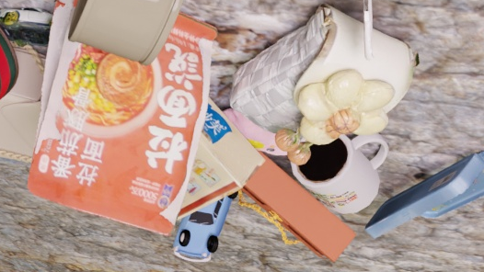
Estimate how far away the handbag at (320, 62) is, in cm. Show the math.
Edges: (253, 145), (394, 38)
Physical size ≈ 17.2 cm
Size in pixels = √((394 - 253)² + (145 - 38)²) = 177 px
Focal length ≈ 840 px
Distance from the camera = focal length × physical size / size in pixels = 840 × 17.2 / 177 = 81.6 cm
